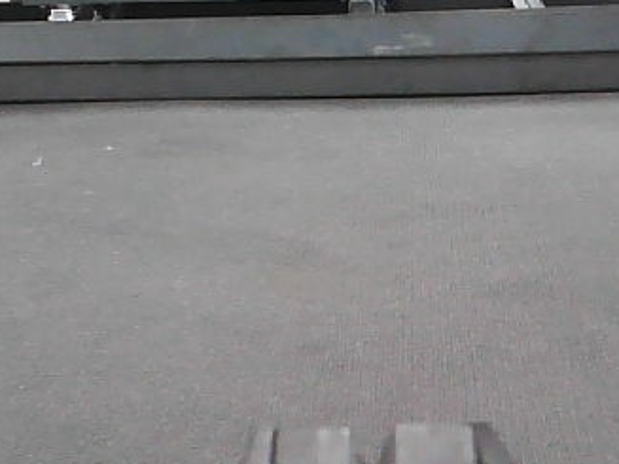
| the surface at <10, 211> ↔ the surface at <228, 461> distance | 377 mm |
| camera depth of the surface at <228, 461> | 399 mm |
| proximity winner the surface at <282, 84> vs the surface at <493, 391> | the surface at <493, 391> |
| farthest of the surface at <10, 211> and the surface at <546, 116> | the surface at <546, 116> |
| distance between the surface at <89, 298> and the surface at <282, 84> | 481 mm |
